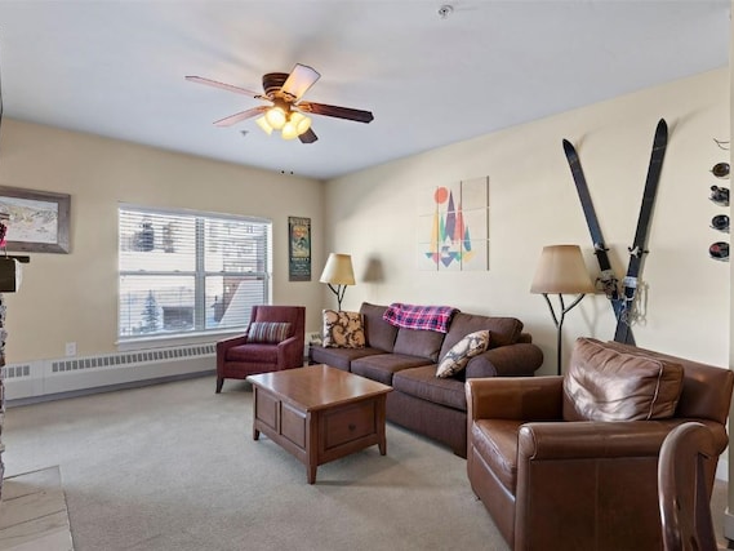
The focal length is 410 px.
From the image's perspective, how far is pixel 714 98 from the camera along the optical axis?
8.53 ft

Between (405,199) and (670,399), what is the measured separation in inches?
134

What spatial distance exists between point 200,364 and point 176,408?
3.59 feet

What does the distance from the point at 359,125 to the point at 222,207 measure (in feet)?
6.94

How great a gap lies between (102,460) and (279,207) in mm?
3513

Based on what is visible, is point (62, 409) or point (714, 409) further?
point (62, 409)

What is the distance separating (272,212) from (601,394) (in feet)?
14.4

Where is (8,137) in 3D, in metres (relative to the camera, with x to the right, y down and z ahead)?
(-3.13, -1.20, 3.55)

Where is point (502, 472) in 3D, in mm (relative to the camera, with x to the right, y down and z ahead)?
(574, 836, 1718)

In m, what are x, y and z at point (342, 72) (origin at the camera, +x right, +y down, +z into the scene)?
(-0.16, -1.34, 2.69)

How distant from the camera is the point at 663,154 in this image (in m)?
2.80

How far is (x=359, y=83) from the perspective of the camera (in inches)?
111

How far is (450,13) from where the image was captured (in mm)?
2081

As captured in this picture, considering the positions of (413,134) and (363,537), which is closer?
(363,537)

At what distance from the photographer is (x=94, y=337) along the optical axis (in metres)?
4.01

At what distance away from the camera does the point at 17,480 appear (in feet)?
7.60

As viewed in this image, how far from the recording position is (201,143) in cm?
416

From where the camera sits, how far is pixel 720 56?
2.45 metres

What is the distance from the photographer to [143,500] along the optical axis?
7.07 ft

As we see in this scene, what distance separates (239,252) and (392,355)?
250cm

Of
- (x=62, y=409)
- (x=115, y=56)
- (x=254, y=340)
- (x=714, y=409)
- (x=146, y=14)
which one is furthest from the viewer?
(x=254, y=340)

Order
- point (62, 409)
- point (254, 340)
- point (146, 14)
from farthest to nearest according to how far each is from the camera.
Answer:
point (254, 340)
point (62, 409)
point (146, 14)

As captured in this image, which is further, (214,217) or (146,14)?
(214,217)
